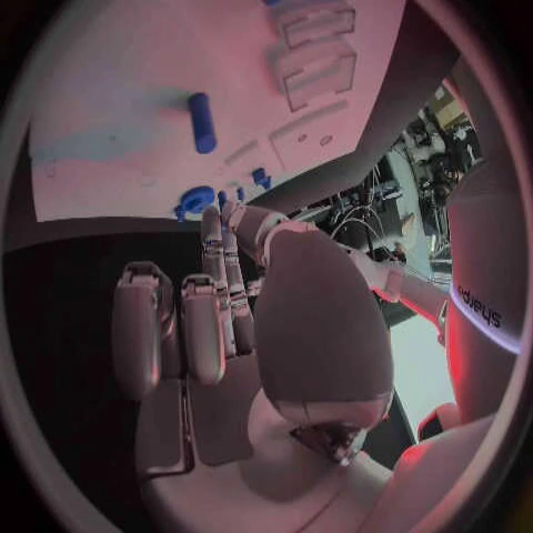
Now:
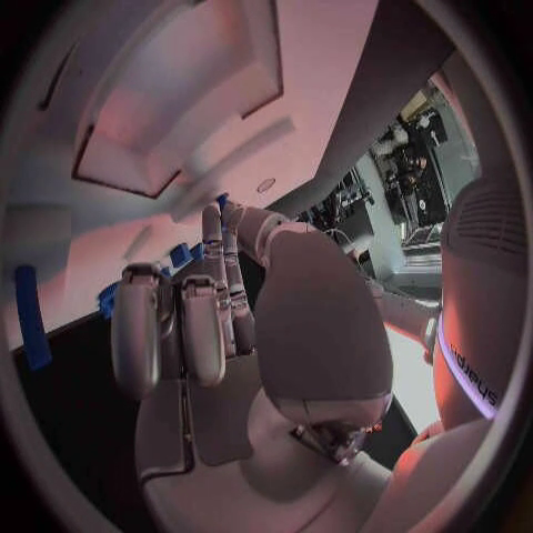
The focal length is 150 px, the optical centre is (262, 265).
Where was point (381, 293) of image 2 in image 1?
[404, 272]
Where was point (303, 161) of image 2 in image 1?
[348, 135]
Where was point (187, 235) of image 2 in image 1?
[267, 167]
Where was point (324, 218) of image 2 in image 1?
[357, 204]
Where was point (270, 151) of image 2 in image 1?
[332, 121]
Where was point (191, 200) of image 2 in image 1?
[285, 136]
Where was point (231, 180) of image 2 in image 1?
[309, 132]
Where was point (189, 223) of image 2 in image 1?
[274, 155]
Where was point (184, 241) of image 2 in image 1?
[264, 171]
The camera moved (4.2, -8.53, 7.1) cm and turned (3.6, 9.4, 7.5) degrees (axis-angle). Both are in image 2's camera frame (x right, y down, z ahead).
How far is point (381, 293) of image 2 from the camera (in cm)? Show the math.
Same point in image 1: (404, 272)
Lens distortion: too large to triangulate
Estimated depth ≈ 39.1 cm
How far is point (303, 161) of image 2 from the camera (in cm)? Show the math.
Same point in image 1: (348, 135)
Lens distortion: too large to triangulate
Estimated depth ≈ 15.6 cm
